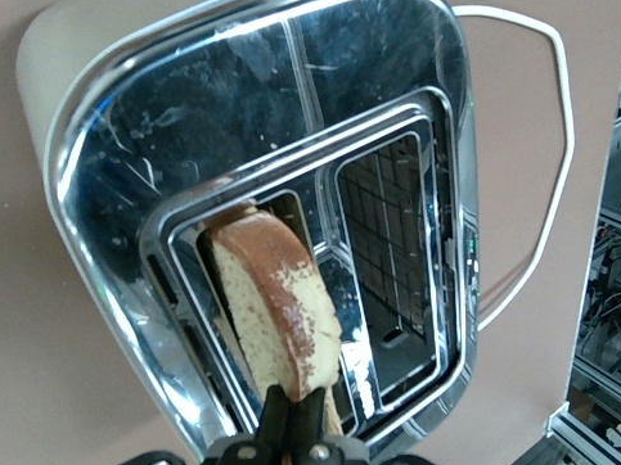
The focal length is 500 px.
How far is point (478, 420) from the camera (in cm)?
73.3
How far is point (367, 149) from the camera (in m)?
0.169
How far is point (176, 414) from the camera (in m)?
0.182
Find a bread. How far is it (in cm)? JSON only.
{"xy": [280, 306], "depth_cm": 12.5}
